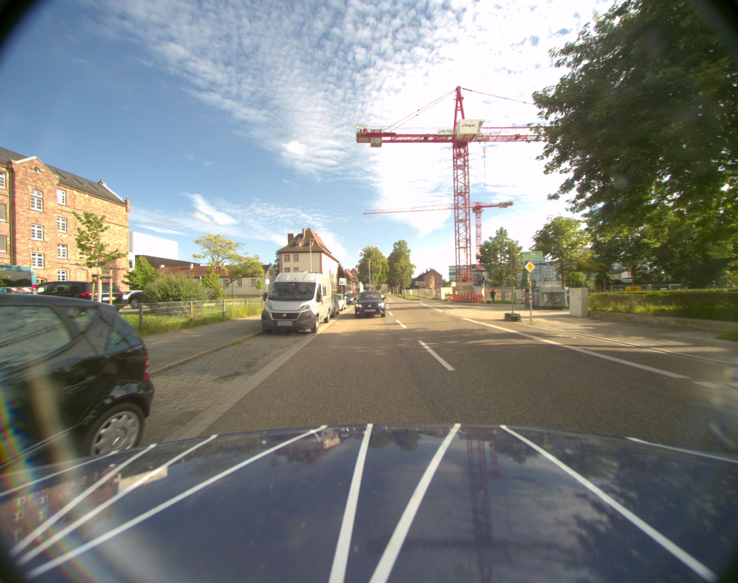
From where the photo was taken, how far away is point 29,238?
33213mm

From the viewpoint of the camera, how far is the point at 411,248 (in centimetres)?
7921

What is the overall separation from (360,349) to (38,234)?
5185 cm

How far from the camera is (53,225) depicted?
35.7 meters

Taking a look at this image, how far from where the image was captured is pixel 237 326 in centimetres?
1265

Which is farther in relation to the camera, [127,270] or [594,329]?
[127,270]

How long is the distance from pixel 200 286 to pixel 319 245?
5266cm

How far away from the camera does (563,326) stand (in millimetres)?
10770

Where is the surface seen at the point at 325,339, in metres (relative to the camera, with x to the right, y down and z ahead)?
(-1.60, 1.62, 9.27)

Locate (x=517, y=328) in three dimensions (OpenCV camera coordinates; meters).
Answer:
(5.85, 1.38, 10.29)

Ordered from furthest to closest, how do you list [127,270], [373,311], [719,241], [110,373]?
[127,270] > [373,311] > [719,241] > [110,373]

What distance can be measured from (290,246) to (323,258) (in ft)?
30.7

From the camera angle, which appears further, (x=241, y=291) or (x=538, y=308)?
(x=241, y=291)

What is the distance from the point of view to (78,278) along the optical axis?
39.0 meters

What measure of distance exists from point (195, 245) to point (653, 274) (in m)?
32.3

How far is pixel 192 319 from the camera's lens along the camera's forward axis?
11483 millimetres

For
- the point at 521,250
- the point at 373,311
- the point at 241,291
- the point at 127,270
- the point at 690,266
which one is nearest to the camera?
the point at 373,311

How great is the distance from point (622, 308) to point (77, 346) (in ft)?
54.5

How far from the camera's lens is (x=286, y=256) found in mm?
65084

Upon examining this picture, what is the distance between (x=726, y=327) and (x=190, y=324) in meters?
19.3

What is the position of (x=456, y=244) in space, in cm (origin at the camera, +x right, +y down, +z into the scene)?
(1480, -845, 4442)

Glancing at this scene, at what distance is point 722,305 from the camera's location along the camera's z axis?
834 cm

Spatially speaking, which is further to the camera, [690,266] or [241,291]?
[241,291]
